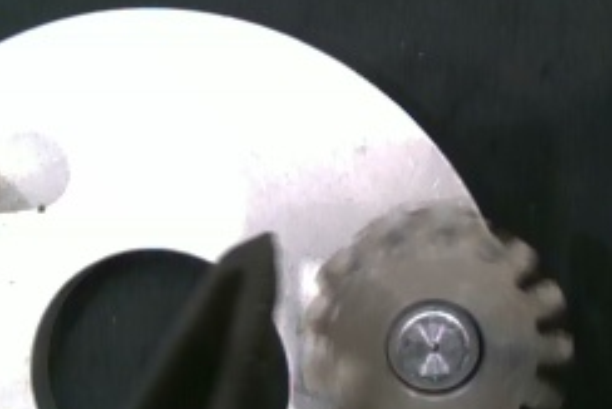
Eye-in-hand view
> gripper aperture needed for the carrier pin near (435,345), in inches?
Around 0.5in across.
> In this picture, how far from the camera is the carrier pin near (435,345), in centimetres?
It's roughly 11.4cm from the lens.
